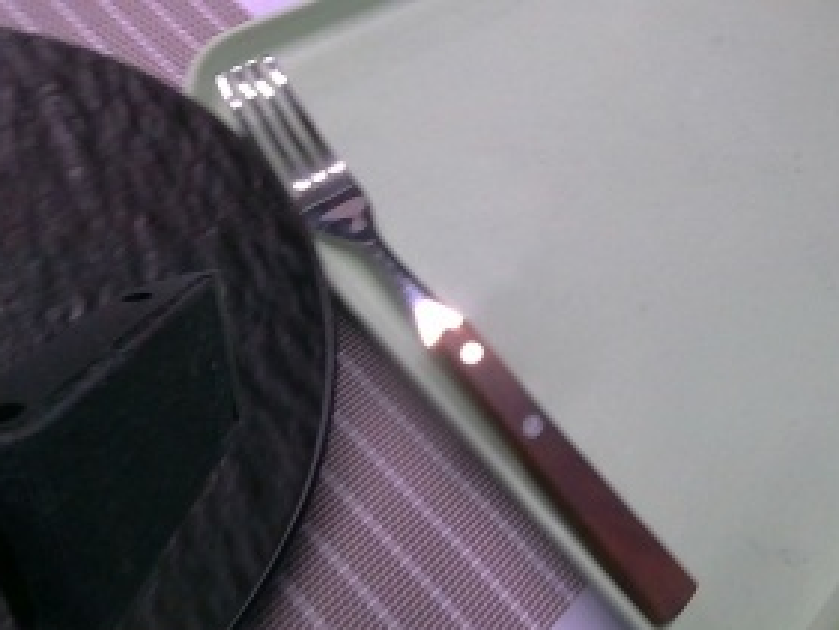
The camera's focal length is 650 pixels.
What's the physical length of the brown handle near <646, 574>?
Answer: 0.098 m
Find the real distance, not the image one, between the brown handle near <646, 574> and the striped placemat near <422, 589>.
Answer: 0.058 m
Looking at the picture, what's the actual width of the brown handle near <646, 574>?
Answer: 0.014 m
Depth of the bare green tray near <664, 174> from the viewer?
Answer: 0.244 m
